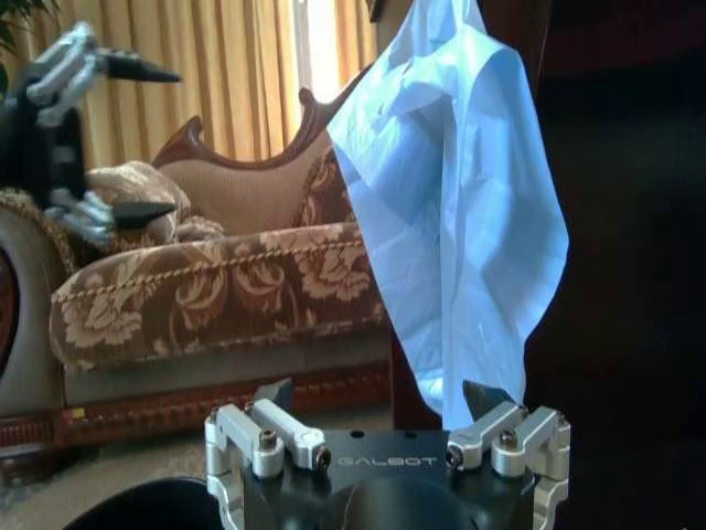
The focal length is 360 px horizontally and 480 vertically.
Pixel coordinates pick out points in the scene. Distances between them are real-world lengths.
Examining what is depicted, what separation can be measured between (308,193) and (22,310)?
3.245 feet

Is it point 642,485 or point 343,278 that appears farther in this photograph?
point 343,278

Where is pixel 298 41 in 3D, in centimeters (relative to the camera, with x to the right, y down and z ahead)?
(-38.9, -114.8, 238.2)

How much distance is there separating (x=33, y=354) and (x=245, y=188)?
1023 mm

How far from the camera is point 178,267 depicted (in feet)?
3.099

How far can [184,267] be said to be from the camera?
0.945m

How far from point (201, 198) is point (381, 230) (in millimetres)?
1582

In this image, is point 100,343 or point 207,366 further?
point 207,366

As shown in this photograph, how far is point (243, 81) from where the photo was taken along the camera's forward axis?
94.57 inches

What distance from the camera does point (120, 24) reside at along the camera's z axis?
2263 mm

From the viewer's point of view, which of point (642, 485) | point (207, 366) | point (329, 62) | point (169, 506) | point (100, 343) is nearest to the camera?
point (169, 506)

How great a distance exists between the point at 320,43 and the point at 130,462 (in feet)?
6.921

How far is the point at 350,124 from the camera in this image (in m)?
0.361

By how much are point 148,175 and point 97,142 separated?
1.406 m

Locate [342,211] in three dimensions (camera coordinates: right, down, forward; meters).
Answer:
(-0.062, -0.195, 1.561)

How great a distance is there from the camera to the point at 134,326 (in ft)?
3.001

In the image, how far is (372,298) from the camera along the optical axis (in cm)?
98.4

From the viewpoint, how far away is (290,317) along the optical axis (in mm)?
959

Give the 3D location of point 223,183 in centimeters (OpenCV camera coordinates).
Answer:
(-67.0, -32.9, 179.7)

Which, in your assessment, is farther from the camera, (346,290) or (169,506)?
(346,290)

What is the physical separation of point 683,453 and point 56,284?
1.551 metres

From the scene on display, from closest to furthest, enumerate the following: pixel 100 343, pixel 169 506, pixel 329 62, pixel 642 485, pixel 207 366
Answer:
pixel 169 506 < pixel 642 485 < pixel 100 343 < pixel 207 366 < pixel 329 62

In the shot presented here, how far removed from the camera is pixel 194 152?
6.036ft
